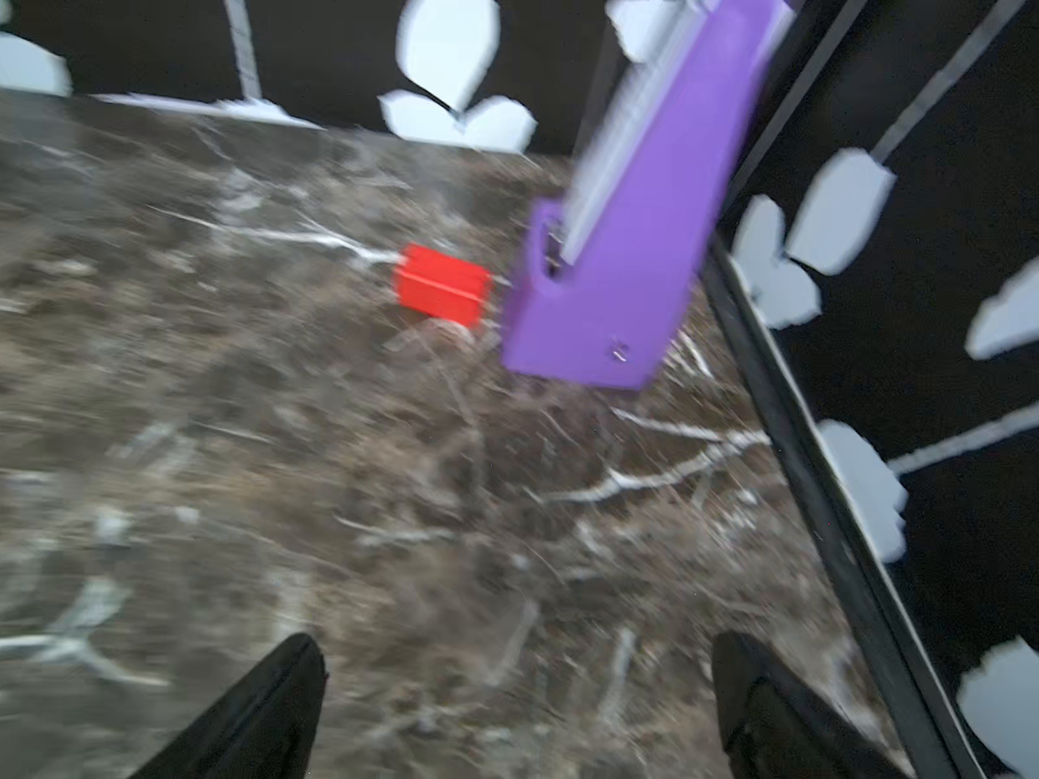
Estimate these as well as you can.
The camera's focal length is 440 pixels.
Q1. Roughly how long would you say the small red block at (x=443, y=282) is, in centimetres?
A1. Around 6.3 centimetres long.

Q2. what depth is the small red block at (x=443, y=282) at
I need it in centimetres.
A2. The depth is 28.8 centimetres.

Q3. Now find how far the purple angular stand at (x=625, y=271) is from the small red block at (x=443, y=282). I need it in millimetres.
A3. My estimate is 117 millimetres.

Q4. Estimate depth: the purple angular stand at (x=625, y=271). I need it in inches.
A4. Around 9.4 inches.

